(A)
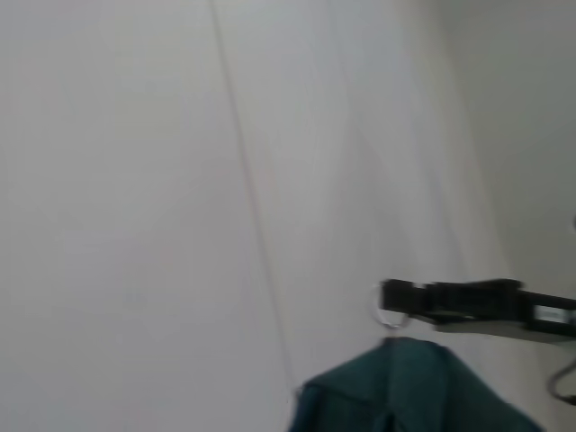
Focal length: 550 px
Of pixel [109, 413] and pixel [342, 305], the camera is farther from pixel [342, 305].
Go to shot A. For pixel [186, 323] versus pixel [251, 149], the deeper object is pixel [251, 149].
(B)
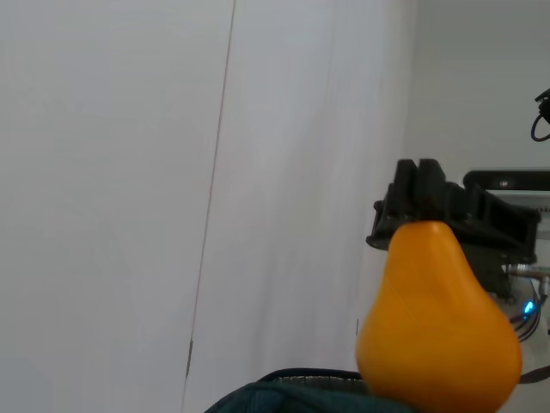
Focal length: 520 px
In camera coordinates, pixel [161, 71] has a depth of 56.7 centimeters.
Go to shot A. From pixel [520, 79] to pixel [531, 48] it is 8.9 centimeters.
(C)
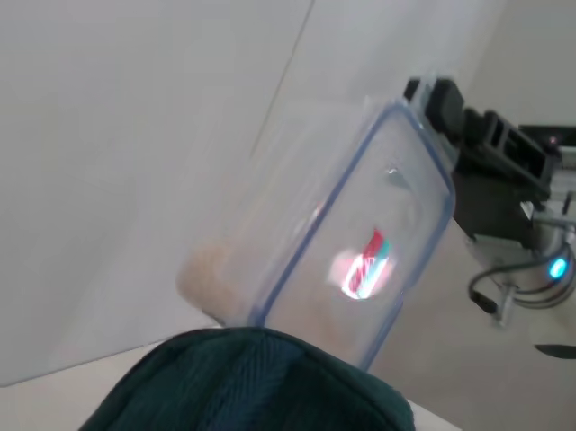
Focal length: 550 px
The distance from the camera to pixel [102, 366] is 54.6 centimeters.
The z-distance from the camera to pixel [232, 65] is 52.3 centimeters.
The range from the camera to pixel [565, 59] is 151.2 centimeters.
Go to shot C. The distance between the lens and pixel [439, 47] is 112.1 centimeters.
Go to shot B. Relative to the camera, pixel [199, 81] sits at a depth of 63.4 centimeters.
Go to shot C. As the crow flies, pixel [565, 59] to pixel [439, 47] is 60.8 centimeters.
